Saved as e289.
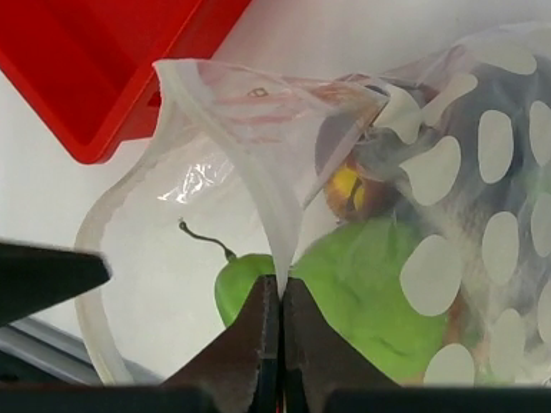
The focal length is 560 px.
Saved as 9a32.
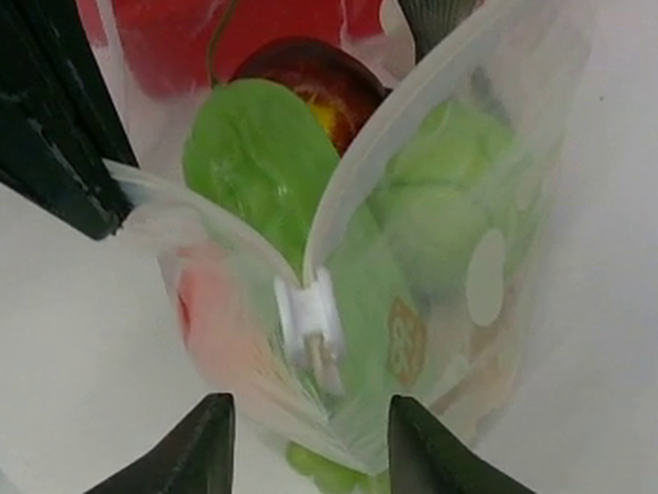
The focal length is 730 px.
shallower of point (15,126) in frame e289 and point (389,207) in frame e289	point (389,207) in frame e289
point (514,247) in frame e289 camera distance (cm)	27
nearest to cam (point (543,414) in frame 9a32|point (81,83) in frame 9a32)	point (81,83) in frame 9a32
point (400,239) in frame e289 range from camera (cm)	23
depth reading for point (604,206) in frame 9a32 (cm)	39
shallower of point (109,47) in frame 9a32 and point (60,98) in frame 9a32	point (60,98) in frame 9a32
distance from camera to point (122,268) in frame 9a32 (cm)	41
